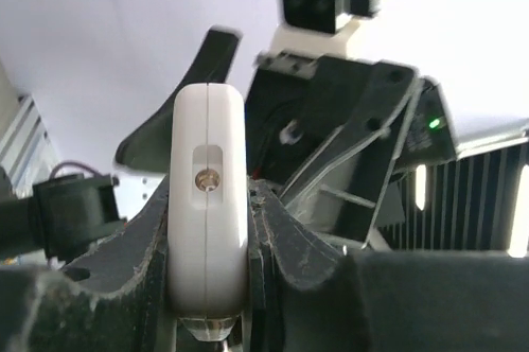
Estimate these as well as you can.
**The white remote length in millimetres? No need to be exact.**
58

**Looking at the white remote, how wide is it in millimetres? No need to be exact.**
16

